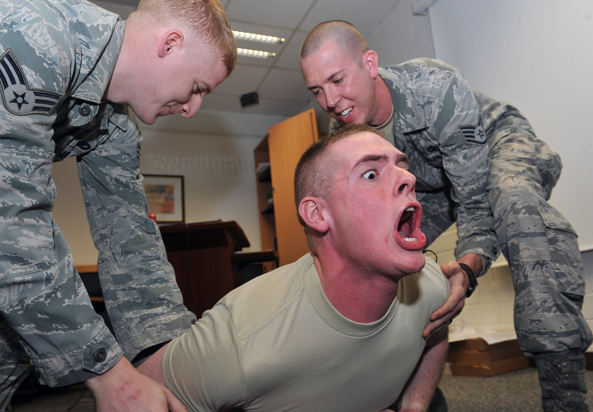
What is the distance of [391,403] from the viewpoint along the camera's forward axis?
1163 millimetres

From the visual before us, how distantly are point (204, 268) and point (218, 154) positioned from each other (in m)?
3.01

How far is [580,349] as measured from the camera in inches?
47.3

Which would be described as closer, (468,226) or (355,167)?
(355,167)

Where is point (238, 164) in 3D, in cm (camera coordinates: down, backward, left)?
(-52, -542, 73)

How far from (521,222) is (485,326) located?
173 centimetres

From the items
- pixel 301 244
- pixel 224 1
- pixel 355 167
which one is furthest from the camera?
pixel 301 244

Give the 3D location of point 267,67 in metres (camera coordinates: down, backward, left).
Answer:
(-1.46, -4.53, 0.30)

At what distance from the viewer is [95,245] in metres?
1.31

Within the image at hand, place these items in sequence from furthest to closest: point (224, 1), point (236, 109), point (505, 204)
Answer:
point (236, 109)
point (224, 1)
point (505, 204)

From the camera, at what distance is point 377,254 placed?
0.96m

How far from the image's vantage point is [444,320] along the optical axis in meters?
1.17

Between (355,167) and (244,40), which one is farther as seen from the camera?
(244,40)

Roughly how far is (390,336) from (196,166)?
4497mm

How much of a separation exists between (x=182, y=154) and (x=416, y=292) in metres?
4.48

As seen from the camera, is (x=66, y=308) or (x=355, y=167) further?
(x=355, y=167)

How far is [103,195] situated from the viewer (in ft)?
4.33

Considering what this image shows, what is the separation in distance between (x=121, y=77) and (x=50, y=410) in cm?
228

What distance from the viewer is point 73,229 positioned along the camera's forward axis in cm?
455

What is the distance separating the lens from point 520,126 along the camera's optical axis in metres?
1.81

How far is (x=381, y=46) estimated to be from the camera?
13.0ft

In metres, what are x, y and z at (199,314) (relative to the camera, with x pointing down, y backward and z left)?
(0.62, -2.46, 0.56)

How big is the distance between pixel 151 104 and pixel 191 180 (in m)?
4.09
